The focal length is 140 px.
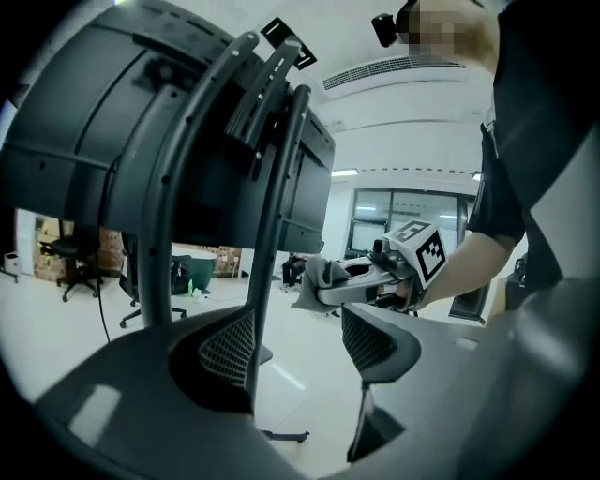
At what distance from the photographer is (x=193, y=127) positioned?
0.483 ft

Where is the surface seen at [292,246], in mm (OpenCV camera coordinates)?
(-20, 38, 510)

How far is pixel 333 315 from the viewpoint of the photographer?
2.001 meters

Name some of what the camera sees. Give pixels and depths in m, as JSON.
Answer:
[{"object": "cloth", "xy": [319, 277], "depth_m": 0.169}]

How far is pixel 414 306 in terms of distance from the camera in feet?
0.506

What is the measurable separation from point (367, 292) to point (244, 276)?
3132mm

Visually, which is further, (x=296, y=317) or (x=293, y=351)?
(x=296, y=317)

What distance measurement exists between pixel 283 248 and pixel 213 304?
1.774 m

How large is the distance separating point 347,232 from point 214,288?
3189mm

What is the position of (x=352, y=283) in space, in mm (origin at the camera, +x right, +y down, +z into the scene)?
(70, 61, 167)

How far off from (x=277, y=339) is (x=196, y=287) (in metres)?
1.391

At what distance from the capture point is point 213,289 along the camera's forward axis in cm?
202.1

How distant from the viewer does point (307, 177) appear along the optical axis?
56.9cm

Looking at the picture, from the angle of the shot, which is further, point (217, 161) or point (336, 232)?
point (336, 232)

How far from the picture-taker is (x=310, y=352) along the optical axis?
1.168 m

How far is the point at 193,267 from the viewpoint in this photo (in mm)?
1679

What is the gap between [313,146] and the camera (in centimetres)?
45.7

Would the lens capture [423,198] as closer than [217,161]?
No
